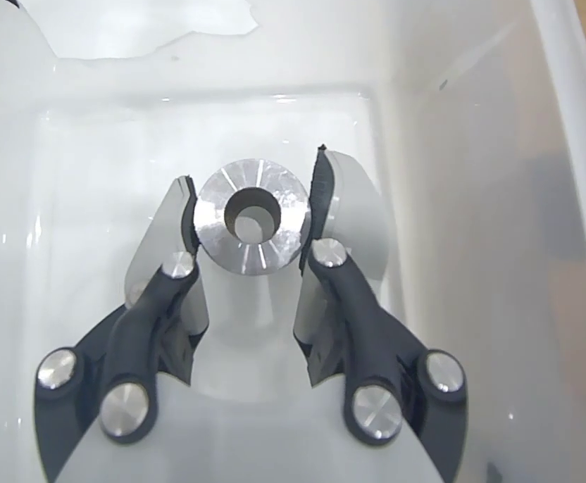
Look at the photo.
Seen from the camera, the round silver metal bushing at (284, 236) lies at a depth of 0.107 m.
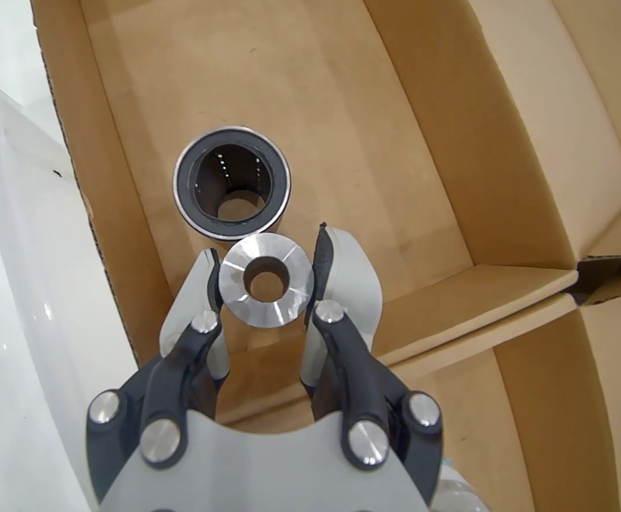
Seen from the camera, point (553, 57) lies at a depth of 0.185 m.
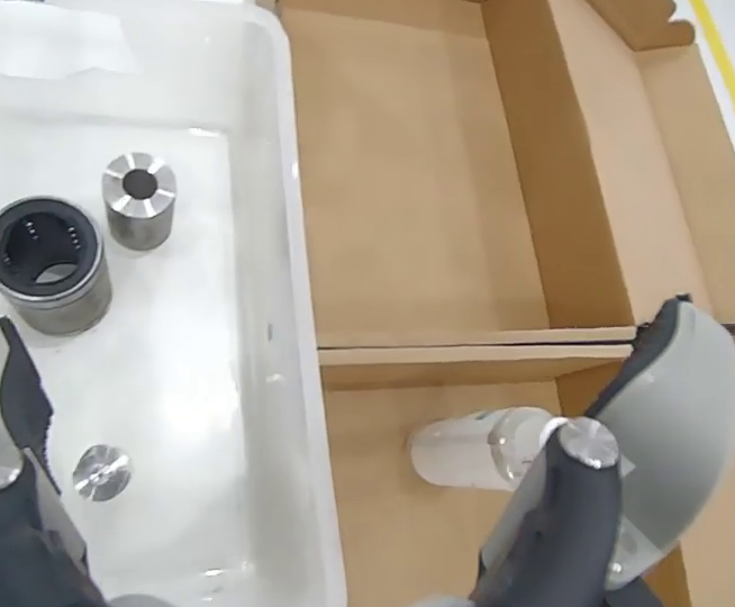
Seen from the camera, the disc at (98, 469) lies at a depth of 0.229 m.
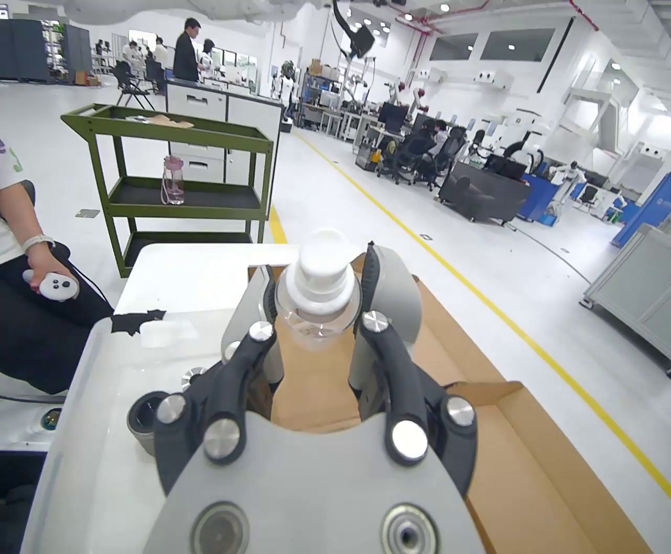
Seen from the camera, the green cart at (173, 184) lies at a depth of 1.104 m.
